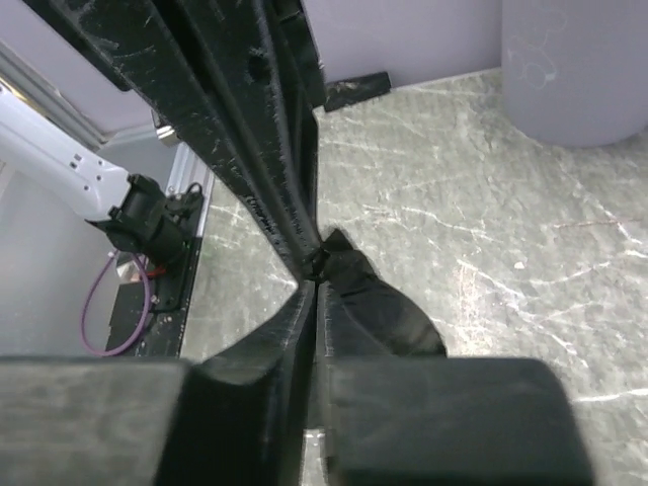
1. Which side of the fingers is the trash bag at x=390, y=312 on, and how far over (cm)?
Should be 2.8cm to the right.
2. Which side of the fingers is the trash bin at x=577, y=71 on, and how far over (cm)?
Should be 26.0cm to the right.
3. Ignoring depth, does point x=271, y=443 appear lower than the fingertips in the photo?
Yes.
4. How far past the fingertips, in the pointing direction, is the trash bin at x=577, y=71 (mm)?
The trash bin at x=577, y=71 is 320mm ahead.
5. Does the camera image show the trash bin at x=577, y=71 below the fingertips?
No.
